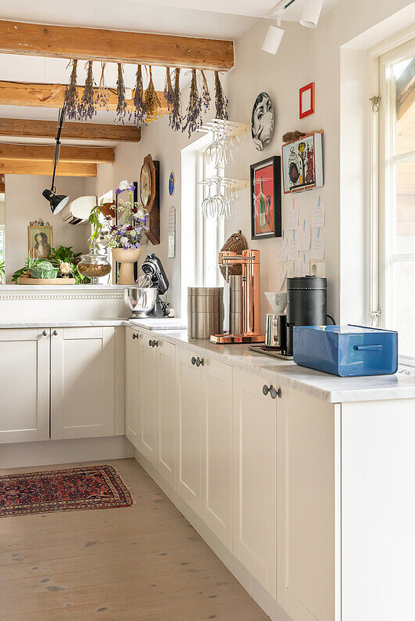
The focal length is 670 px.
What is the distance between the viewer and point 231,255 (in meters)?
3.22

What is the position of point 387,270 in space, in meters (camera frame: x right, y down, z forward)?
(0.67, -0.15, 2.51)

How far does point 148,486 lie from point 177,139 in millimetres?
2401

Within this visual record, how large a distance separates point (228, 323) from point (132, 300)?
4.84ft

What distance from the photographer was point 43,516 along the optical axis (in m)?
3.41

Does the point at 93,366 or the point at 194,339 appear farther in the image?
the point at 93,366

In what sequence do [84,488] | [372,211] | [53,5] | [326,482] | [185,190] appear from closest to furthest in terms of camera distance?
[326,482] → [372,211] → [53,5] → [84,488] → [185,190]

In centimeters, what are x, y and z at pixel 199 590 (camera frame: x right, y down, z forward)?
(-3, 108, 258)

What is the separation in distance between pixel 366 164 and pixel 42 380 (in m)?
2.51

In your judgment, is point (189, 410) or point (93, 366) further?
point (93, 366)

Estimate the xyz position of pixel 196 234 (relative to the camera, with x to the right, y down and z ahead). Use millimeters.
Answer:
(-77, -529, 4697)

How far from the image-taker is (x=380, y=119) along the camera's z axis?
100 inches

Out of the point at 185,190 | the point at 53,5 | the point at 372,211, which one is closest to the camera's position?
the point at 372,211

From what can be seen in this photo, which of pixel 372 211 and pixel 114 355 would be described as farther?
pixel 114 355

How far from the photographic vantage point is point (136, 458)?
14.7 feet

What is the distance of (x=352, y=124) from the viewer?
8.46ft

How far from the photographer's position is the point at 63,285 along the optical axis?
15.6 feet

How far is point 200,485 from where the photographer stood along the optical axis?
2881 millimetres

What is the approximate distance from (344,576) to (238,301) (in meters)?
1.56

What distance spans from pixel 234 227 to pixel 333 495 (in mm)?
2198

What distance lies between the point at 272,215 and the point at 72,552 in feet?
5.82

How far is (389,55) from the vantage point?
2.49 meters

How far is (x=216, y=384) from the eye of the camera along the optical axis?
8.64ft
